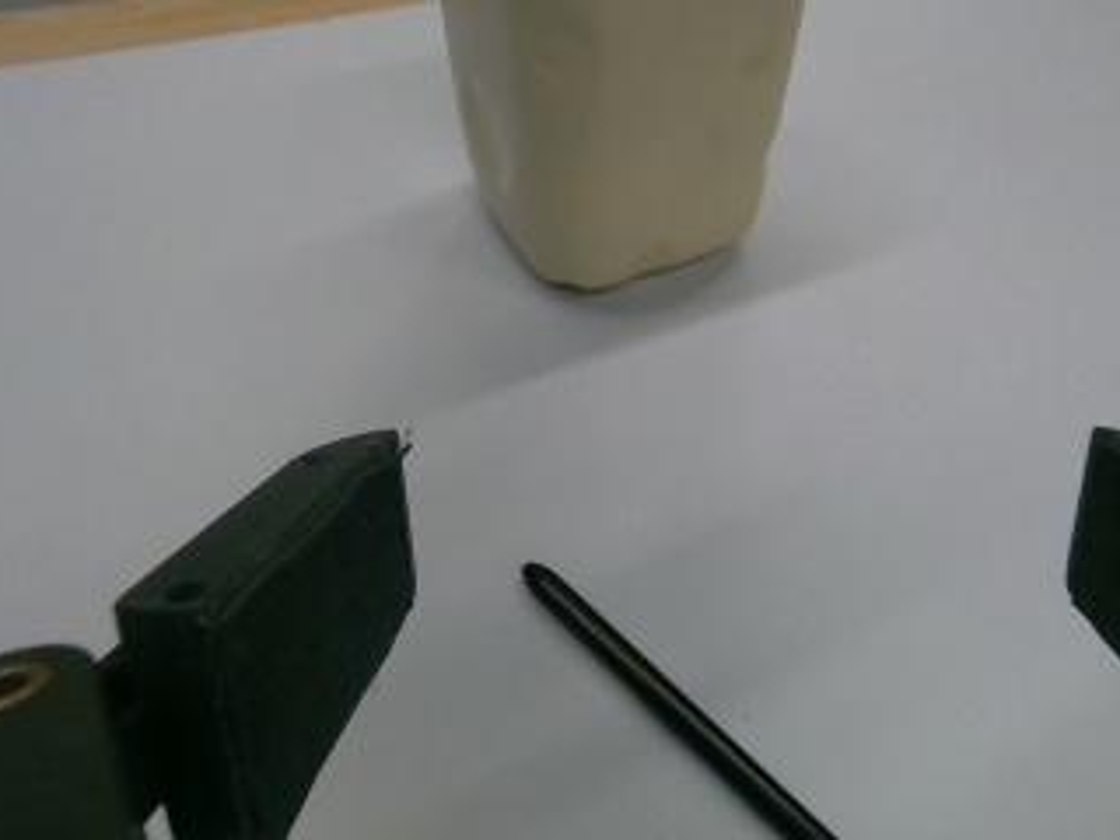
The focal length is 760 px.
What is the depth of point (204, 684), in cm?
6.0
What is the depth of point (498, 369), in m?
0.220
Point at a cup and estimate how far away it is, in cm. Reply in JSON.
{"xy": [628, 134], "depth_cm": 19.0}
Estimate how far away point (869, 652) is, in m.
0.177
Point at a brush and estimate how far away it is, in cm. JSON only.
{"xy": [673, 712], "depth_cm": 16.3}
